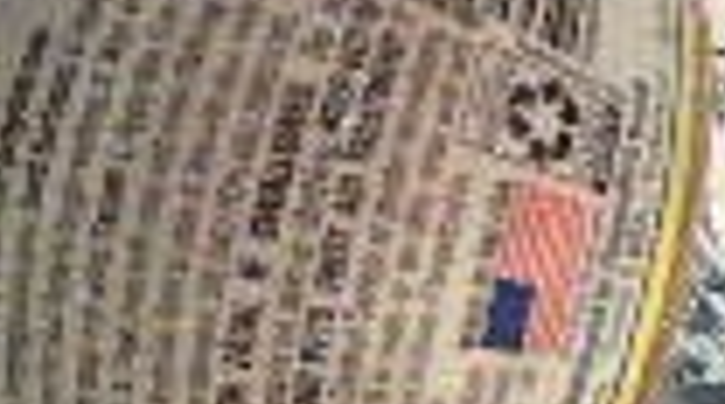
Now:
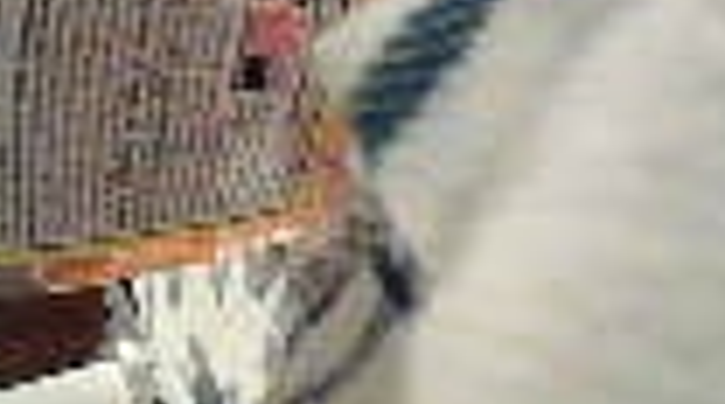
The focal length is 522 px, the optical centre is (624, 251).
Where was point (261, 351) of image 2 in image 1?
out of view
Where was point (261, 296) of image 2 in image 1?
out of view
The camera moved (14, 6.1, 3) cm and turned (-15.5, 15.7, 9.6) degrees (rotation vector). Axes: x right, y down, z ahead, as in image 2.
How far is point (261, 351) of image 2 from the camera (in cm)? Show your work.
In image 1: out of view, so can't triangulate
Depth ≈ 12.1 cm
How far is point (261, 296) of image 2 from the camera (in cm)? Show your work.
In image 1: out of view, so can't triangulate
Depth ≈ 11.7 cm
